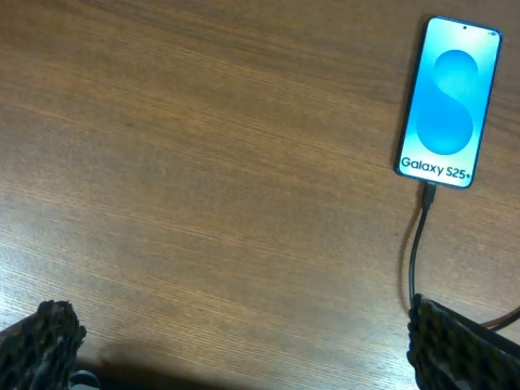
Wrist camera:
the phone at (459, 52) end-to-end length	16 centimetres
width across the phone at (459, 52)	7 centimetres
